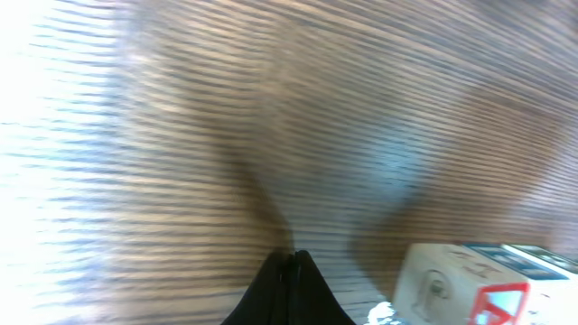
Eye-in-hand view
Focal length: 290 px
Input: Which is the far one, the spot at 417,42 or the spot at 473,240?
(1) the spot at 473,240
(2) the spot at 417,42
Output: 1
Input: Looking at this photo, what's the depth of the spot at 383,143?
(1) 4.2 inches
(2) 8.9 inches
Output: 1
Input: Depth reading at the spot at 444,18?
(1) 10.8 inches
(2) 4.1 inches
(3) 17.4 inches
(4) 6.7 inches
Output: 2
Input: Is the spot at 107,130 less than 2.3 inches away from where the picture was taken?
(1) No
(2) Yes
Output: 1
Input: Tell which is farther away: the spot at 338,122 or the spot at 528,70.
(1) the spot at 338,122
(2) the spot at 528,70
Output: 2
Input: How far from the spot at 528,70 is the spot at 473,240?
(1) 1.9 inches
(2) 3.2 inches
Output: 2
